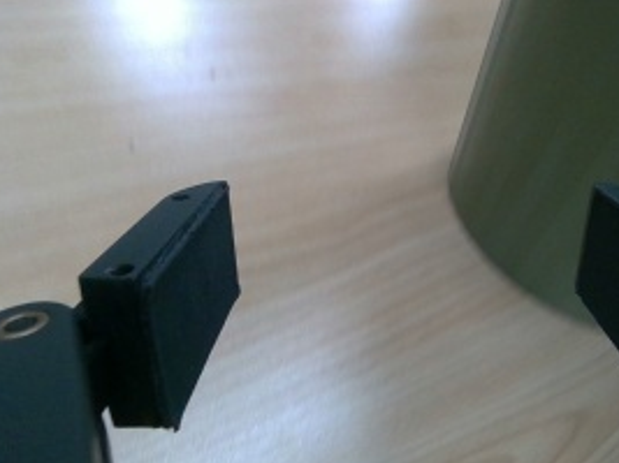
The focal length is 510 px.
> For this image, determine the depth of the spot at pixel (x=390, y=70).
13.6 inches
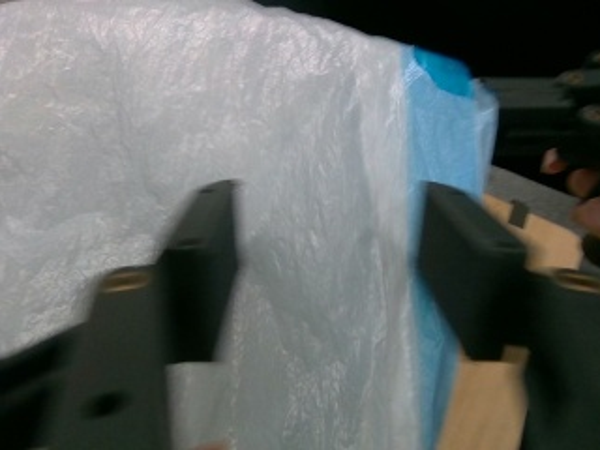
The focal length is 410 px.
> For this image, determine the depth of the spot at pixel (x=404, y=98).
5.9 inches
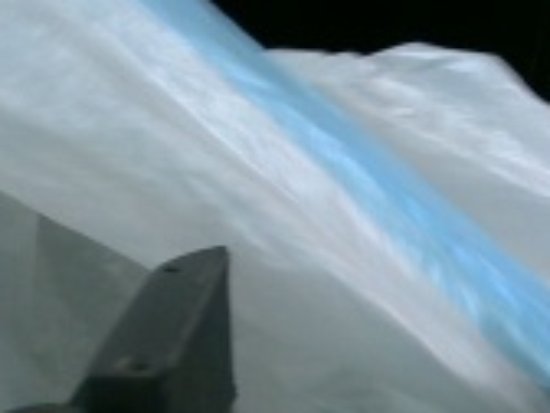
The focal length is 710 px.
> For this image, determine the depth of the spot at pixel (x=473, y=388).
3.9 inches
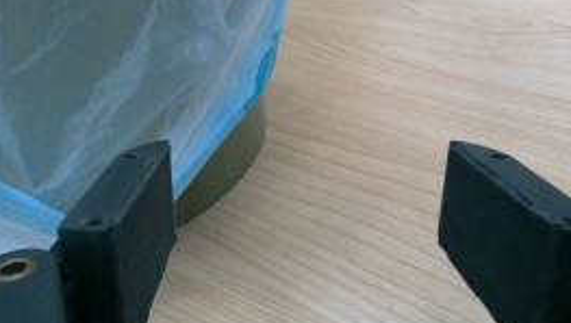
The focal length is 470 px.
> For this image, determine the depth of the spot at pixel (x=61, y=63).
5.0 inches
